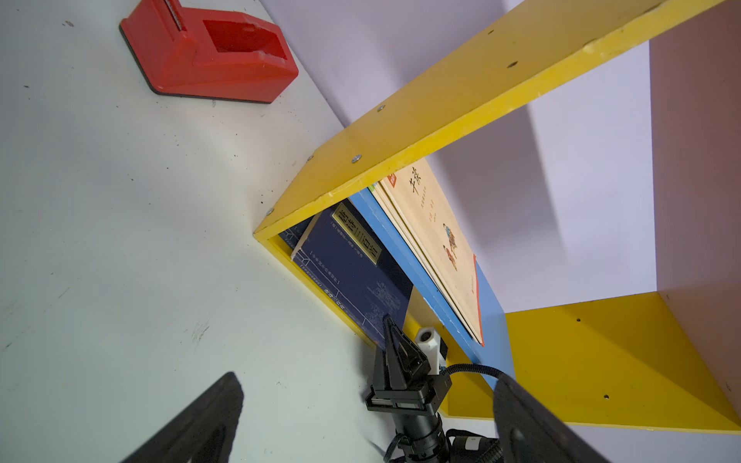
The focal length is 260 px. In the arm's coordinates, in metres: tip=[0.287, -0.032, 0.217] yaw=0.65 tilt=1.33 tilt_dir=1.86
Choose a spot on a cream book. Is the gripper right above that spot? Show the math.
Cream book: pixel (407, 193)
Where the gripper would land: (148, 420)
Gap right in the image ≈ 0.095 m
Gap up in the image ≈ 0.188 m
Image right, in the arm's axes = (cos(yaw), sin(yaw)) = (cos(0.65), sin(0.65)) = (0.796, 0.605)
Image up, in the arm's axes = (-sin(yaw), cos(yaw)) = (-0.605, 0.796)
Move = gap right * image right + gap up * image up = 0.095 * (0.796, 0.605) + 0.188 * (-0.605, 0.796) = (-0.038, 0.207) m
Goal = tip + move = (0.287, -0.032) + (-0.038, 0.207) = (0.249, 0.175) m
Distance to move = sqrt((-0.038)^2 + 0.207^2) = 0.210 m
Lined up (within 0.02 m)? 0.210 >= 0.02, so no
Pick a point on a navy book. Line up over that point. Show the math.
Navy book: pixel (340, 254)
Where the gripper would land: (148, 420)
Gap right in the image ≈ 0.115 m
Gap up in the image ≈ 0.170 m
Image right, in the arm's axes = (cos(yaw), sin(yaw)) = (cos(0.65), sin(0.65)) = (0.796, 0.605)
Image up, in the arm's axes = (-sin(yaw), cos(yaw)) = (-0.605, 0.796)
Move = gap right * image right + gap up * image up = 0.115 * (0.796, 0.605) + 0.170 * (-0.605, 0.796) = (-0.011, 0.205) m
Goal = tip + move = (0.287, -0.032) + (-0.011, 0.205) = (0.276, 0.173) m
Distance to move = sqrt((-0.011)^2 + 0.205^2) = 0.205 m
Lined up already (within 0.02 m)? 0.205 >= 0.02, so no
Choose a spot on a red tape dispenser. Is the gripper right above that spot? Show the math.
Red tape dispenser: pixel (207, 53)
Where the gripper would land: (148, 420)
Gap right in the image ≈ -0.101 m, ignoring height (the point only appears right of the landing spot because of the viewpoint)
Gap up in the image ≈ 0.249 m
Image right, in the arm's axes = (cos(yaw), sin(yaw)) = (cos(0.65), sin(0.65)) = (0.796, 0.605)
Image up, in the arm's axes = (-sin(yaw), cos(yaw)) = (-0.605, 0.796)
Move = gap right * image right + gap up * image up = -0.101 * (0.796, 0.605) + 0.249 * (-0.605, 0.796) = (-0.231, 0.137) m
Goal = tip + move = (0.287, -0.032) + (-0.231, 0.137) = (0.056, 0.105) m
Distance to move = sqrt((-0.231)^2 + 0.137^2) = 0.269 m
Lined up (within 0.02 m)? 0.269 >= 0.02, so no
